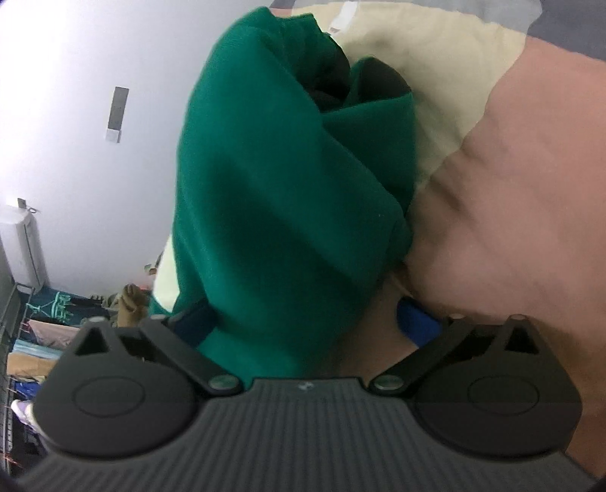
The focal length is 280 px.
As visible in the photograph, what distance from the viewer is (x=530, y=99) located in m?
0.088

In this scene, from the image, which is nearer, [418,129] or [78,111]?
[418,129]

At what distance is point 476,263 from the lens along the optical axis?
11.3cm

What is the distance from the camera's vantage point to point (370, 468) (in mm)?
33

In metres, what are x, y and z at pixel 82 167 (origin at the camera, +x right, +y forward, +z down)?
(-1.495, 1.401, -0.440)

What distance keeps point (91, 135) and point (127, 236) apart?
32.32 inches

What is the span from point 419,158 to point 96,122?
1885 mm

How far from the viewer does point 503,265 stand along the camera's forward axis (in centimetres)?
10.0

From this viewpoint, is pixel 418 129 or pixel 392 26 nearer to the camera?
pixel 418 129

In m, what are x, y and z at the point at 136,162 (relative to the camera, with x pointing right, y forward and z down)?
(-1.100, 1.540, -0.458)

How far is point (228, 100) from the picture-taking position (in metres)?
0.095

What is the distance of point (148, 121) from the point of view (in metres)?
1.412

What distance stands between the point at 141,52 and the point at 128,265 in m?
1.611

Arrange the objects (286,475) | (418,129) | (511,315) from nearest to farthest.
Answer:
1. (286,475)
2. (511,315)
3. (418,129)

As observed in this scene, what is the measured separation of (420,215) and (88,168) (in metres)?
2.025

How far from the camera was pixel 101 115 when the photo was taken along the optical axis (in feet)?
4.162

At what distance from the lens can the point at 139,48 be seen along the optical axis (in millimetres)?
1122

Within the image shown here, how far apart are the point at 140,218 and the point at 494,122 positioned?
83.05 inches

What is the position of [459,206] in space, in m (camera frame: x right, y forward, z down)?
(0.076, 0.125, -0.014)

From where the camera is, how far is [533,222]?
0.089 metres

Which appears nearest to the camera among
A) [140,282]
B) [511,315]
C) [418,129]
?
[511,315]

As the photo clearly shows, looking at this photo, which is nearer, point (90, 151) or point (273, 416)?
point (273, 416)

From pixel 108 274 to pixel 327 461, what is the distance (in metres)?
2.564
